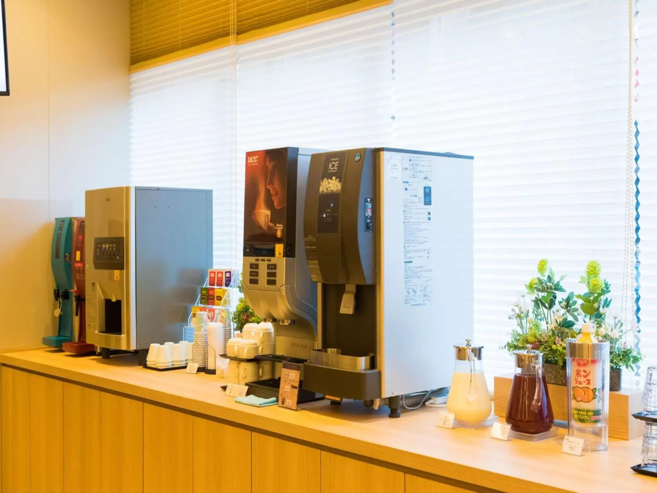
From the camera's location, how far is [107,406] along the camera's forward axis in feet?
9.90

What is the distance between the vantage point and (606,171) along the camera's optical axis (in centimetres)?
233

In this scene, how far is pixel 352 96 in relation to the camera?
125 inches

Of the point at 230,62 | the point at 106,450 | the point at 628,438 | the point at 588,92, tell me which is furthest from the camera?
the point at 230,62

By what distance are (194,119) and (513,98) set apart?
2.03 m

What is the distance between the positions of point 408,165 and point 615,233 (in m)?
0.72

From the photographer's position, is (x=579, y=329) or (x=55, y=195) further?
(x=55, y=195)

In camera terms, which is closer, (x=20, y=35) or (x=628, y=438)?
(x=628, y=438)

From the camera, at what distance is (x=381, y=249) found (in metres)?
2.18

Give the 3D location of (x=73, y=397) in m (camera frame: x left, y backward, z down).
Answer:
(1.16, -3.22, 0.69)

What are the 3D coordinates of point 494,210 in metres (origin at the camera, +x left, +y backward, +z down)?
(-0.62, -2.63, -0.13)

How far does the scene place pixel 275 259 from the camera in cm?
255

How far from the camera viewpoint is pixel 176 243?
3441 mm

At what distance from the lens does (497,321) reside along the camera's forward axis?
8.62 ft

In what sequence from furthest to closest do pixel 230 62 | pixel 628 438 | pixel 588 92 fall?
pixel 230 62 → pixel 588 92 → pixel 628 438

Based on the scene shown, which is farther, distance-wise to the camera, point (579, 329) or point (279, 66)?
point (279, 66)

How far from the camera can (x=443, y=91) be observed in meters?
2.80

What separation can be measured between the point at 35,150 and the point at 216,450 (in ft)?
7.36

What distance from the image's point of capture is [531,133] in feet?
8.29

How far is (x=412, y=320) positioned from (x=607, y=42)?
1.12m

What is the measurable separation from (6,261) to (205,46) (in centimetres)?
158

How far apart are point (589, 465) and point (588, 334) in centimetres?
37

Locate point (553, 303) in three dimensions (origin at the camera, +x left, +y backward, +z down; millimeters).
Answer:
(-710, -2232, 180)
